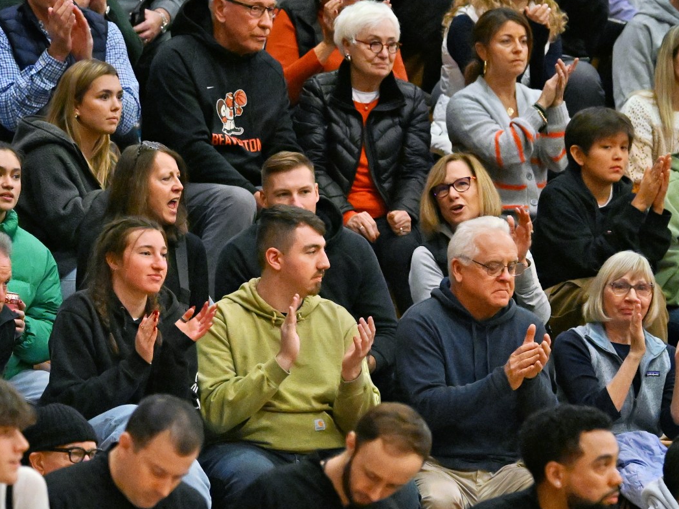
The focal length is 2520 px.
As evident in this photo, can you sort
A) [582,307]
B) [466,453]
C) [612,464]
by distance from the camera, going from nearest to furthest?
1. [612,464]
2. [466,453]
3. [582,307]

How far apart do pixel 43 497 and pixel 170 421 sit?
0.45 m

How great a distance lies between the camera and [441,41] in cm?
1587

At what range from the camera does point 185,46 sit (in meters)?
13.0

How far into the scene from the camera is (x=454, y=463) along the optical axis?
10.0 metres

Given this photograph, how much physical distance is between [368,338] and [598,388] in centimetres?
193

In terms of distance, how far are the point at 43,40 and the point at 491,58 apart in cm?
245

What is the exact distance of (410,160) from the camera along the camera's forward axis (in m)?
13.4

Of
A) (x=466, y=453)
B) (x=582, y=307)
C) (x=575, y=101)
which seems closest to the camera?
(x=466, y=453)

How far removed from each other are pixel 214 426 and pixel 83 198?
222 cm

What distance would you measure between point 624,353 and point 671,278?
1694mm

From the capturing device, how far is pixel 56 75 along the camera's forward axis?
40.4 ft

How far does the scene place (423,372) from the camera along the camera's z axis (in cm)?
1015

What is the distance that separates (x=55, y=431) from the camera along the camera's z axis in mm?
8256

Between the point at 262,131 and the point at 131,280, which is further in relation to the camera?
the point at 262,131

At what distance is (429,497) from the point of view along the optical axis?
956 cm

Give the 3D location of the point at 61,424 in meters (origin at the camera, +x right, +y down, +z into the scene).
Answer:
(-0.91, 0.56, 8.26)

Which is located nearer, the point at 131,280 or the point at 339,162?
the point at 131,280

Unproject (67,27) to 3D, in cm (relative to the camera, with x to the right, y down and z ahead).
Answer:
(-132, -110, 1219)

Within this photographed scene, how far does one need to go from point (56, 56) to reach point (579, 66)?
4.31 m

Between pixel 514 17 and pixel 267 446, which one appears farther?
pixel 514 17

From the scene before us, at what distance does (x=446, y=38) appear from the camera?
1464cm

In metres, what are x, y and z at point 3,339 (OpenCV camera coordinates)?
(-1.30, 0.33, 9.72)
